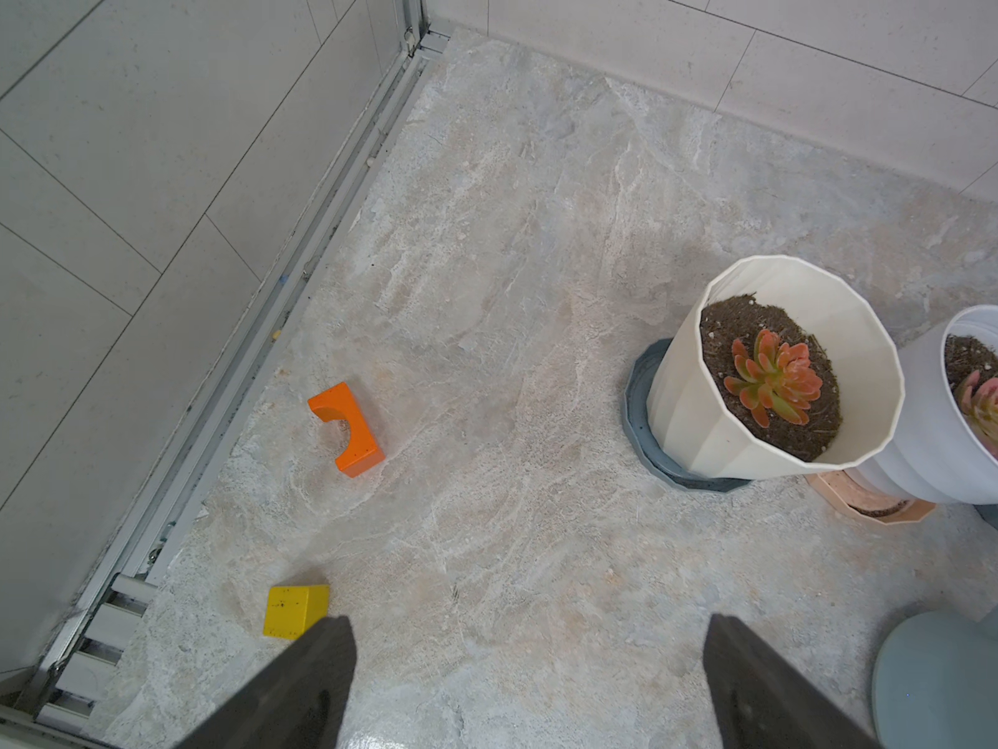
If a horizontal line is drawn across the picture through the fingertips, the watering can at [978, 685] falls below it.
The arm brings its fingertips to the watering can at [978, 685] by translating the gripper 284 mm to the right, 184 mm down and 95 mm forward.
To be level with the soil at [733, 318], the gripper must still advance 237 mm.
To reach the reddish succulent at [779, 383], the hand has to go right.
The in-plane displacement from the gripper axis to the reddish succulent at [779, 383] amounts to 166 mm to the right and 33 mm down.
